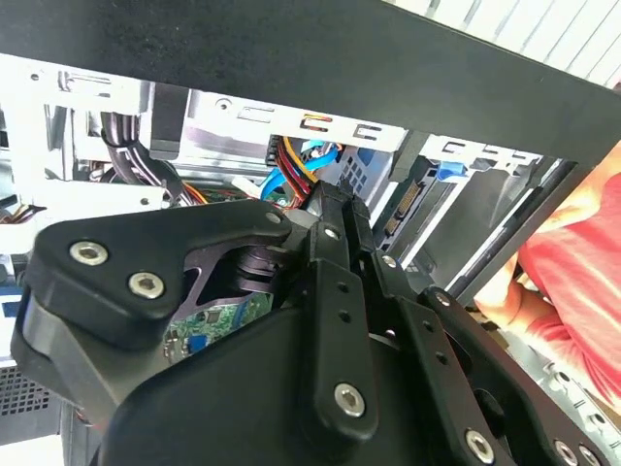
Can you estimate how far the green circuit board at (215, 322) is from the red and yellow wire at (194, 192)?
About 0.251 metres.
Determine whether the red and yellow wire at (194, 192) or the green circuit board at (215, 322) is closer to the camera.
The red and yellow wire.
